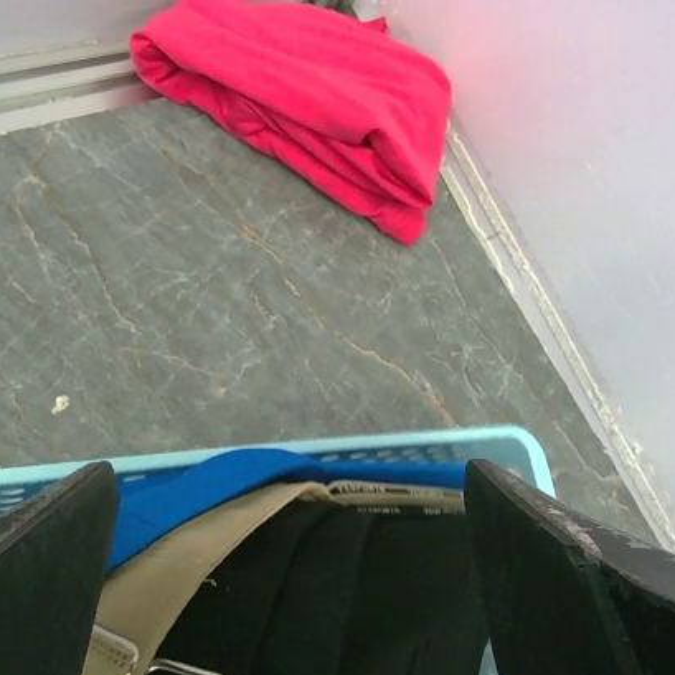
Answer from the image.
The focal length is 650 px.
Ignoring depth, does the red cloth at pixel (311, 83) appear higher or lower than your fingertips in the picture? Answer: higher
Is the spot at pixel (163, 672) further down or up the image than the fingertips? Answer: down
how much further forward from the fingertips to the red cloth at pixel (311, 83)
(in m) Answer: 0.312 m
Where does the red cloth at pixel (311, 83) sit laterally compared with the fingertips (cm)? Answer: right 1.3 cm
